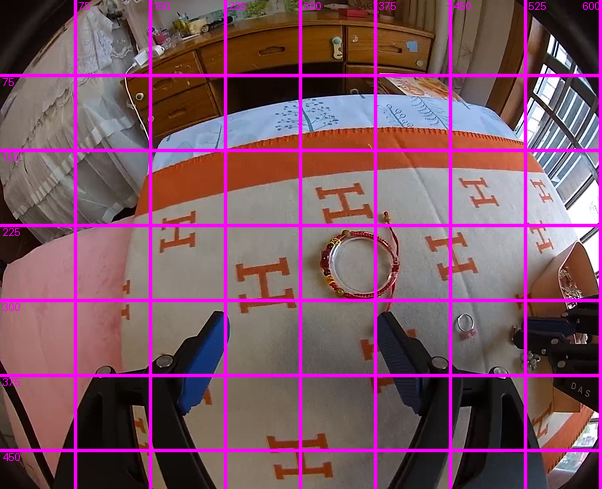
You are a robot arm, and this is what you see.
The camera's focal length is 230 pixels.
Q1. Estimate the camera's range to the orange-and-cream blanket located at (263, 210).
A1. Around 21.9 cm

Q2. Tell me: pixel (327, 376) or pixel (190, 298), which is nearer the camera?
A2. Pixel (327, 376)

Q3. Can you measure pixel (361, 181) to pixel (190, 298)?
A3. Around 20.0 cm

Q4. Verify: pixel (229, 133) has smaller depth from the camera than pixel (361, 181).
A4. No

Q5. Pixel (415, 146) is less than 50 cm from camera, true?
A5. Yes

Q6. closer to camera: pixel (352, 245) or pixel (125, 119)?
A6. Pixel (352, 245)

